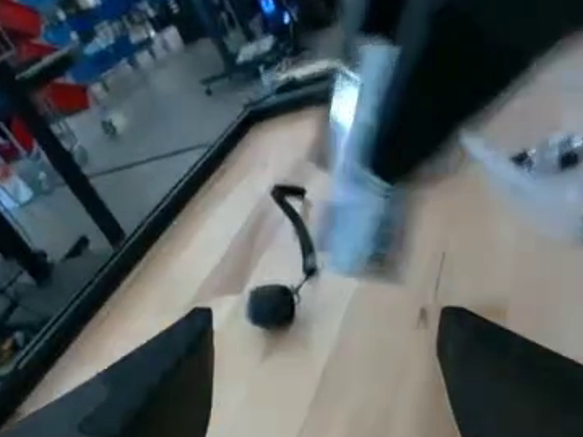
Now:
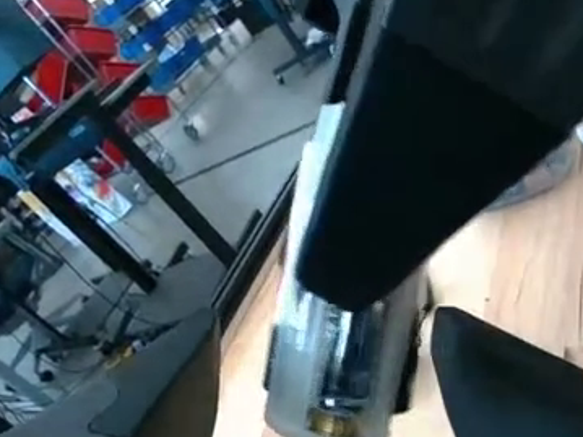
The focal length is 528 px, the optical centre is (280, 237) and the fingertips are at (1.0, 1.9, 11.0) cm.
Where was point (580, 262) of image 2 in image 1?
[443, 242]
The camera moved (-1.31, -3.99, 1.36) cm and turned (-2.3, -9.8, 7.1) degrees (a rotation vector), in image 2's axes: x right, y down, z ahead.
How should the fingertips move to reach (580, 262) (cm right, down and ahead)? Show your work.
Match in image 1: (443, 242)
Lens distortion: small
With the camera's turn undone = (443, 242) rotated by (2.3, 9.8, -7.1) degrees = (547, 193)
Shift in y = 193 - 262 = -69 px
Pixels from centre = 193 - 237 = -44 px
Depth = (focal length × move down - pixels from centre × move ahead) / shift = (528 × (-3.99) - (-44) × 1.36) / (-69) = (-2106.72 - (-59.84)) / (-69) = -2046.88 / (-69) = 29.7 cm
Right of the camera = (x - centre x) × depth / focal length = (580 - 280) × 29.7 / 528 = 16.9 cm
Down from the camera = (y - centre y) × depth / focal length = (262 - 237) × 29.7 / 528 = 1.4 cm
Offset = (right, down, depth) - fingertips = (16.9, 1.4, 29.7) - (1.0, 1.9, 11.0) = (15.9, -0.5, 18.7) cm
Between the fingers? no
